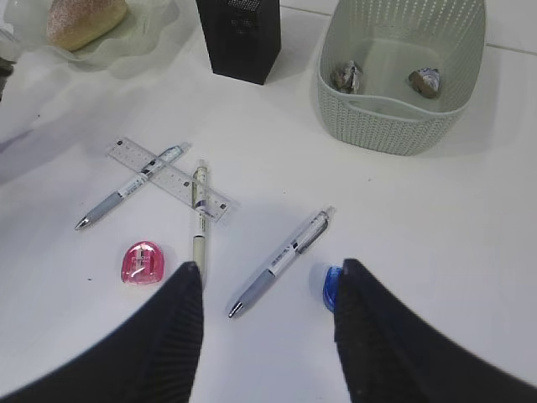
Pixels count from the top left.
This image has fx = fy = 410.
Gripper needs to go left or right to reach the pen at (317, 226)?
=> Right
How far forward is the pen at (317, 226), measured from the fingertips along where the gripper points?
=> 0.261m
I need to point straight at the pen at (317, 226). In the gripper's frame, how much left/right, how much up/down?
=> Right by 0.057m; down by 0.137m
